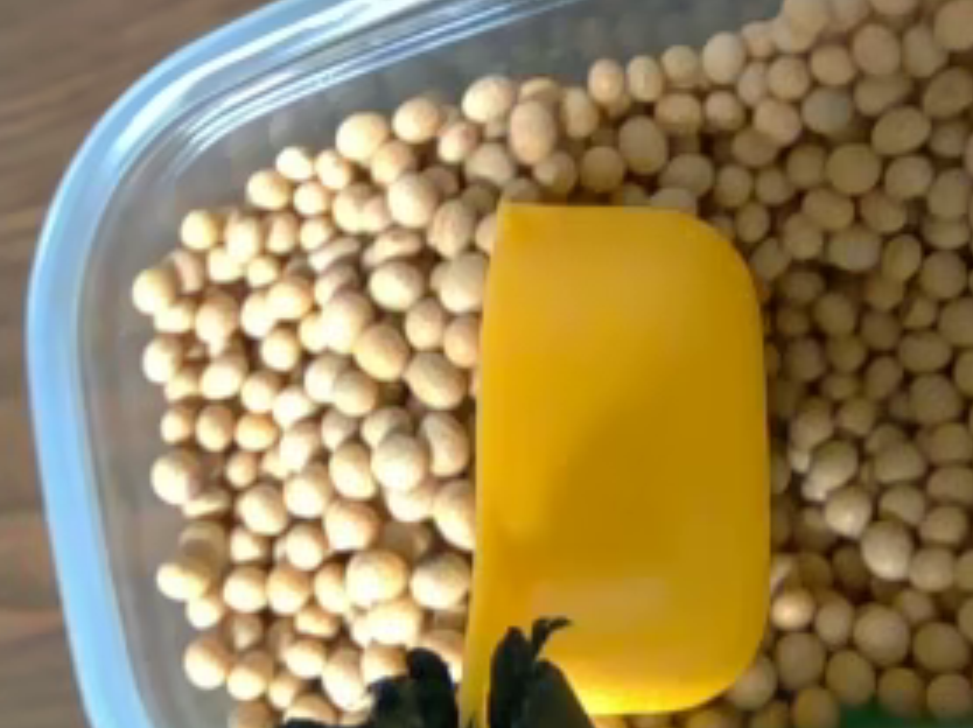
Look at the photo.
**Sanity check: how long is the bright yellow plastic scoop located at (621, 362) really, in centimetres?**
roughly 5.8 cm

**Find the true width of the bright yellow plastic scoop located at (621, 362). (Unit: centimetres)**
roughly 3.3 cm

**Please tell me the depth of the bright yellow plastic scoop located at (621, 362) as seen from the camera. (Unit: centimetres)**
roughly 13.1 cm

